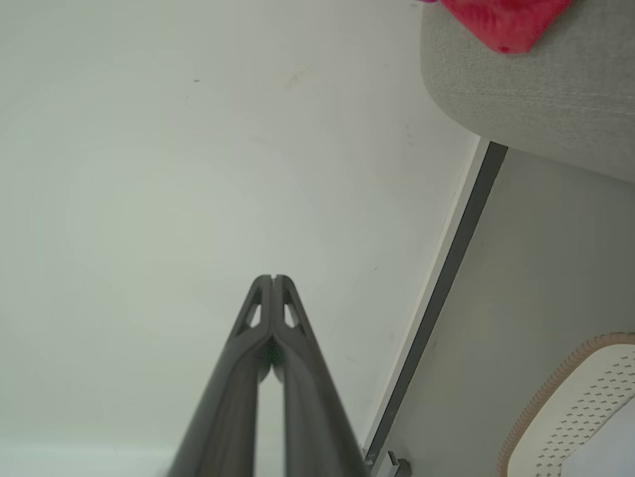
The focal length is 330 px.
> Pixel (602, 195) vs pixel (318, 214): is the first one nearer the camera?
Yep.
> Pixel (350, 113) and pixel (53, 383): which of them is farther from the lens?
Pixel (53, 383).
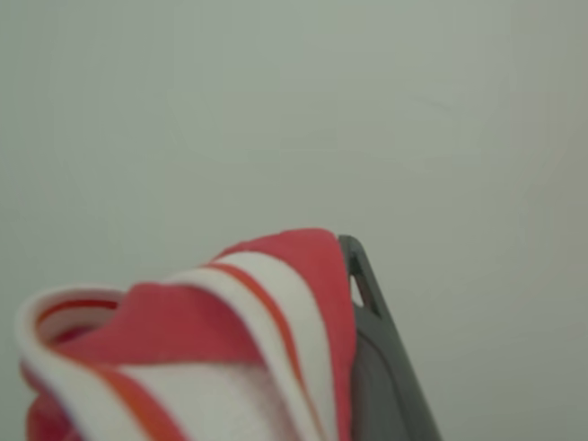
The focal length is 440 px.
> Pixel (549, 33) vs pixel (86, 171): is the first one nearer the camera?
Yep.
